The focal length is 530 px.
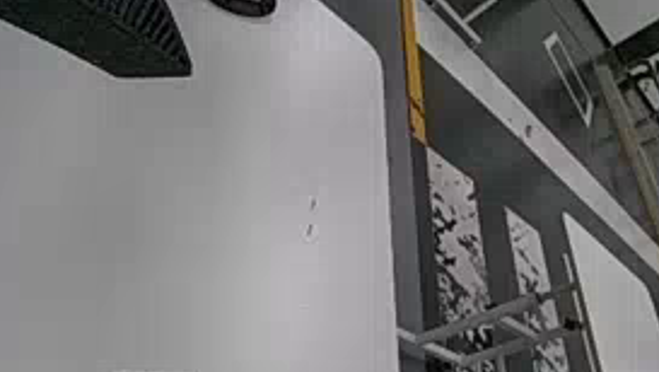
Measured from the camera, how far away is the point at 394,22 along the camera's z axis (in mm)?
3010

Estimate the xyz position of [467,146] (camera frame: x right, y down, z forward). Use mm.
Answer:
(788, -226, 2950)

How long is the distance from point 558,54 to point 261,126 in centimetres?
629.9

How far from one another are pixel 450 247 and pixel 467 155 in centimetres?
77.7

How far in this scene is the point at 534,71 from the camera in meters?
4.852

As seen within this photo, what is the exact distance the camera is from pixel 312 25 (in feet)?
2.656

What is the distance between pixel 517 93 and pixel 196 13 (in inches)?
154.40

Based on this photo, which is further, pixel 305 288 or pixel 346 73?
pixel 346 73

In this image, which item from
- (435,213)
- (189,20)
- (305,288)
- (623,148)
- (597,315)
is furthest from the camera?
(623,148)

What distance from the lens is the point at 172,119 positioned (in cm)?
53.5

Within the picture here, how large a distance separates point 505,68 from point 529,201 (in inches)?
54.46

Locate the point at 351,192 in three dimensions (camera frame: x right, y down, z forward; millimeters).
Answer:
(30, 9, 686)

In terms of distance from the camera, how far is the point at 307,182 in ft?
2.076

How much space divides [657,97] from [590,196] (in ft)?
15.034

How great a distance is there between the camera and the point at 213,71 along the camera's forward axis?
611mm

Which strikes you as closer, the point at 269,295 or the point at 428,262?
the point at 269,295

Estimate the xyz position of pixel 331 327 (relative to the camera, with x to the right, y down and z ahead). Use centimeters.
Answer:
(0.3, 15.0, 55.0)

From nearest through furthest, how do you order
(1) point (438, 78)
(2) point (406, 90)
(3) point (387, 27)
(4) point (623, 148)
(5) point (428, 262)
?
(5) point (428, 262) < (2) point (406, 90) < (3) point (387, 27) < (1) point (438, 78) < (4) point (623, 148)

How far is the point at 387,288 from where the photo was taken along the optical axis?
644 mm

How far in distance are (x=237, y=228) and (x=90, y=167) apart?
0.141 metres

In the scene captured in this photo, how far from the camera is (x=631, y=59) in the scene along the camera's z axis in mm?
7733

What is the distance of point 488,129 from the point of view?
10.828ft

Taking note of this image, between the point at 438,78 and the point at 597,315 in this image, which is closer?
the point at 597,315
